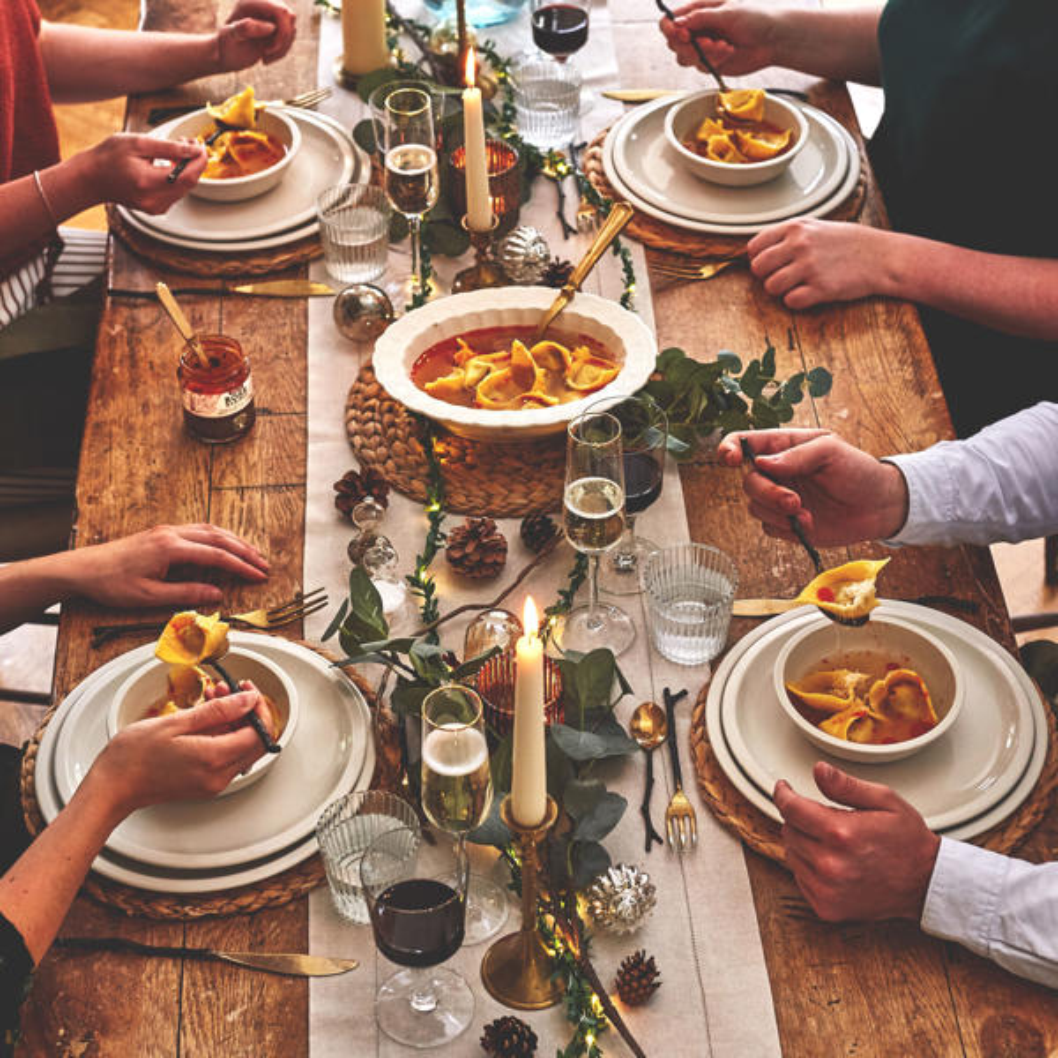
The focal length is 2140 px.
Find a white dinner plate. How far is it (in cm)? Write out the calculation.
Position in the image: (875, 771)
Opposite edges: (706, 718), (1044, 732)
Apparent size = √((1044 - 706)² + (732 - 718)²) = 338 px
Physical size ≈ 28.7 cm
Depth = focal length · physical size / apparent size = 2140 · 28.7 / 338 = 181.7 cm
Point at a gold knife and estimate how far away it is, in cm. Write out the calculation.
Position in the image: (210, 954)
Opposite edges: (59, 940), (355, 968)
Apparent size = √((355 - 59)² + (968 - 940)²) = 297 px
Physical size ≈ 23.5 cm
Depth = focal length · physical size / apparent size = 2140 · 23.5 / 297 = 169.3 cm
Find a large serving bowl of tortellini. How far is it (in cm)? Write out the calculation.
Position in the image: (508, 362)
Opposite edges: (374, 369), (656, 351)
Apparent size = √((656 - 374)² + (369 - 351)²) = 283 px
Physical size ≈ 28.4 cm
Depth = focal length · physical size / apparent size = 2140 · 28.4 / 283 = 214.8 cm
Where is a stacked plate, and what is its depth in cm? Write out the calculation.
Position in the image: (235, 817)
Opposite edges: (41, 810), (372, 757)
Apparent size = √((372 - 41)² + (810 - 757)²) = 335 px
Physical size ≈ 28.1 cm
Depth = focal length · physical size / apparent size = 2140 · 28.1 / 335 = 179.5 cm
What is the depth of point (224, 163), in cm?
244.7
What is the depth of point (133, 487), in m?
2.101
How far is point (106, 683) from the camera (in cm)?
188.0
